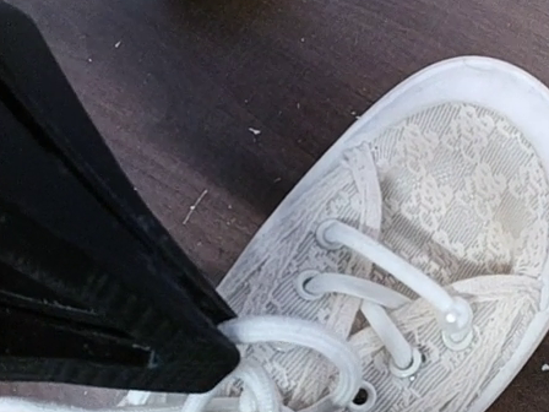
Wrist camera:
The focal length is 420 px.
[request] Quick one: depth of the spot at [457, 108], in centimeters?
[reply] Roughly 11.5 centimeters.
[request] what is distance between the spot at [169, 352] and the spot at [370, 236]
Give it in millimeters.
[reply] Roughly 66 millimeters.
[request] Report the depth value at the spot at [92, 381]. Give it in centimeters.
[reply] Roughly 6.8 centimeters.
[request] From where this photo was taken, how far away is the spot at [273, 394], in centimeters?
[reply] Roughly 8.5 centimeters.
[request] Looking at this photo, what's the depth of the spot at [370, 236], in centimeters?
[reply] Roughly 11.3 centimeters.
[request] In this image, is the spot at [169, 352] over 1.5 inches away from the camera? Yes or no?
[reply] Yes.
